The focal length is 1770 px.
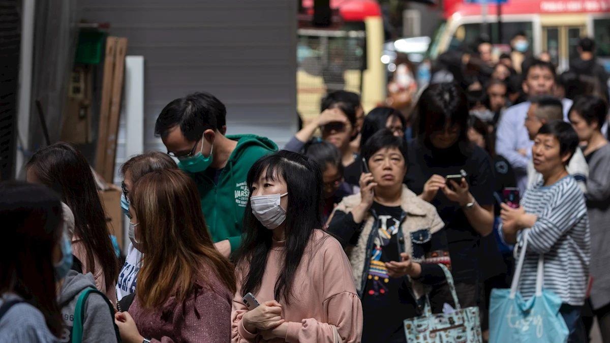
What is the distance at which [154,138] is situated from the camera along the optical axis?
14.7m

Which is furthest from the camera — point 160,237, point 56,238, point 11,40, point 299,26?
point 299,26

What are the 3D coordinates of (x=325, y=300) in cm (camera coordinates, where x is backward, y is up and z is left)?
(-678, -49, -8)

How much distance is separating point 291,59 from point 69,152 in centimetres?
714

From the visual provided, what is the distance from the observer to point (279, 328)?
6.57m

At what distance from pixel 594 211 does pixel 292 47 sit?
2923mm

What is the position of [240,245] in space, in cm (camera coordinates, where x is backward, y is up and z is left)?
(-736, -31, 27)

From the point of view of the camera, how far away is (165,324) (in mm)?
6375

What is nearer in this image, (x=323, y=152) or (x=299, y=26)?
(x=323, y=152)

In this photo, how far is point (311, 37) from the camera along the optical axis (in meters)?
28.1

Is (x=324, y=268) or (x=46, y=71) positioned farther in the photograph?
(x=46, y=71)

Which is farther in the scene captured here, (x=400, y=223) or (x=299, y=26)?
(x=299, y=26)

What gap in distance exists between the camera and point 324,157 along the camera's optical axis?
35.1ft

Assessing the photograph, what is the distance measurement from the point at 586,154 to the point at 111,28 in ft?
13.2

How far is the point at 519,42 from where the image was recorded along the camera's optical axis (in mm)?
34301

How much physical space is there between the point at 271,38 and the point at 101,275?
7476mm

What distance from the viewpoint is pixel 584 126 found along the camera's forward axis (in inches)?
528

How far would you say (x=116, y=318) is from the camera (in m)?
6.18

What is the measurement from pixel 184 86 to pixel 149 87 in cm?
29

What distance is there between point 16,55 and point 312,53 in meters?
13.8

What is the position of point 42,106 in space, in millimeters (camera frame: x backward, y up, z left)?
(-13521, 494, 2004)

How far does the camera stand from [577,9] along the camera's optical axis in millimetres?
44176

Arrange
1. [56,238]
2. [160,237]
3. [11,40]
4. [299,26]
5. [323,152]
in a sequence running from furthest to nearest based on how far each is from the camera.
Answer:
1. [299,26]
2. [11,40]
3. [323,152]
4. [160,237]
5. [56,238]
